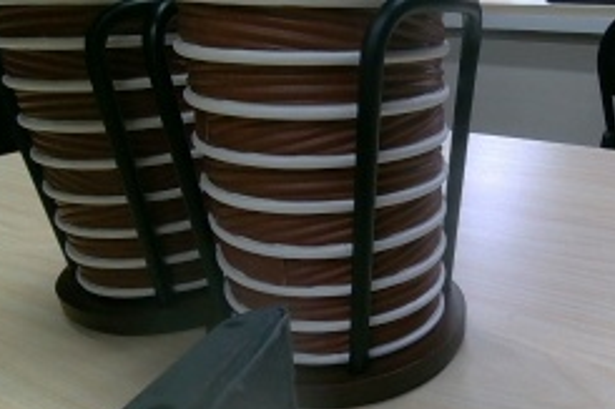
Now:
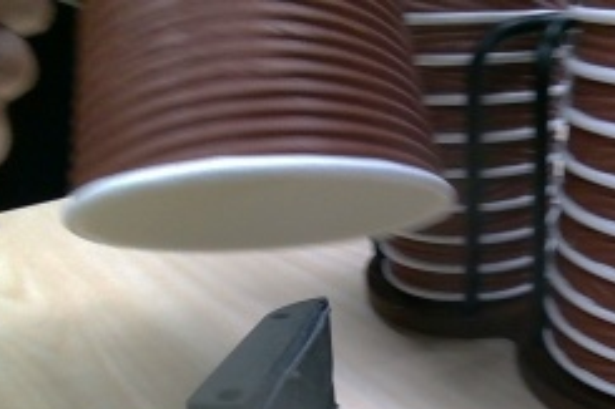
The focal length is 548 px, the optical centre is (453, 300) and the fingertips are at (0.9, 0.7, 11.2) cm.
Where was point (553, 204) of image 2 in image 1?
[200, 186]
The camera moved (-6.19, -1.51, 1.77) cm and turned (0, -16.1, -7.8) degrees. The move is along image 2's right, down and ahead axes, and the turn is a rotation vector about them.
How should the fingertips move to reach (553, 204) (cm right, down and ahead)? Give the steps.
Match in image 1: (200, 186)
Lens distortion: small
Without the rotation = (200, 186) rotated by (0, 16.1, 7.8) degrees = (385, 174)
Parallax in x = 385 − 553 = -168 px
Pixels from centre = 385 − 453 = -68 px
Depth = (focal length × move right − pixels from centre × move ahead) / parallax = (548 × (-6.19) − (-68) × 1.77) / (-168) = (-3392.12 − (-120.36)) / (-168) = -3271.76 / (-168) = 19.5 cm
Right of the camera = (x − centre x) × depth / focal length = (553 − 453) × 19.5 / 548 = 3.6 cm
Down from the camera = (y − centre y) × depth / focal length = (204 − 300) × 19.5 / 548 = -3.4 cm
From the fingertips = (right, down, depth) − fingertips = (3.6, -3.4, 19.5) − (0.9, 0.7, 11.2) = (2.7, -4.1, 8.3) cm
Is that point where the fingertips would close? no
